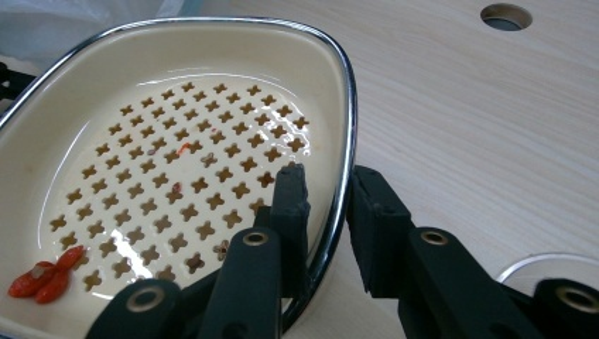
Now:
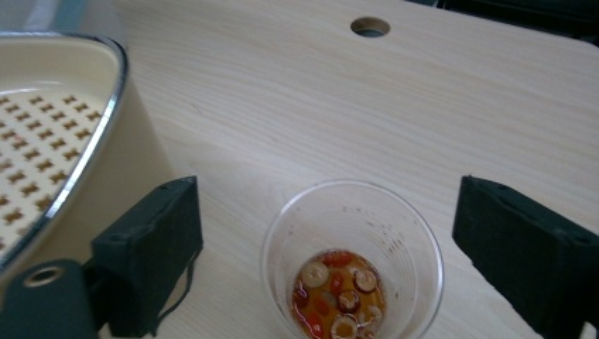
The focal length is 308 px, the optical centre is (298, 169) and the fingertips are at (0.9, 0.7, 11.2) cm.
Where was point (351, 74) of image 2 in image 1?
[484, 76]
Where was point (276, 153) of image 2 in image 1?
[400, 166]
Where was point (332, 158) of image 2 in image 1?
[465, 179]
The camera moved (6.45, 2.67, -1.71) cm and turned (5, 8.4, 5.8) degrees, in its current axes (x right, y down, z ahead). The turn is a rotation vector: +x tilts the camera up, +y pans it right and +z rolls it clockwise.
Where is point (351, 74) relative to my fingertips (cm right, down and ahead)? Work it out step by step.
Same point in image 1: (484, 76)
Lens distortion: small
With the camera's turn undone = (484, 76) rotated by (-5, -8.4, -5.8) degrees = (416, 96)
Parallax in x = 416 - 351 = 65 px
Pixels from centre = 416 - 298 = 118 px
Depth = (focal length · move right - pixels from centre · move ahead) / parallax = (308 · 6.45 - 118 · (-1.71)) / 65 = (1986.6 - (-201.78)) / 65 = 2188.38 / 65 = 33.7 cm
Right of the camera = (x - centre x) · depth / focal length = (351 - 298) · 33.7 / 308 = 5.8 cm
Down from the camera = (y - centre y) · depth / focal length = (74 - 169) · 33.7 / 308 = -10.4 cm
Offset = (right, down, depth) - fingertips = (5.8, -10.4, 33.7) - (0.9, 0.7, 11.2) = (4.9, -11.1, 22.5) cm
Between the fingers? no
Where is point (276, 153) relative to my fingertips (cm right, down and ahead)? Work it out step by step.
Same point in image 1: (400, 166)
Lens distortion: small
With the camera's turn undone = (400, 166) rotated by (-5, -8.4, -5.8) degrees = (353, 185)
Parallax in x = 353 - 276 = 77 px
Pixels from centre = 353 - 298 = 55 px
Depth = (focal length · move right - pixels from centre · move ahead) / parallax = (308 · 6.45 - 55 · (-1.71)) / 77 = (1986.6 - (-94.05)) / 77 = 2080.65 / 77 = 27.0 cm
Right of the camera = (x - centre x) · depth / focal length = (276 - 298) · 27.0 / 308 = -1.9 cm
Down from the camera = (y - centre y) · depth / focal length = (153 - 169) · 27.0 / 308 = -1.4 cm
Offset = (right, down, depth) - fingertips = (-1.9, -1.4, 27.0) - (0.9, 0.7, 11.2) = (-2.8, -2.1, 15.8) cm
Between the fingers? no
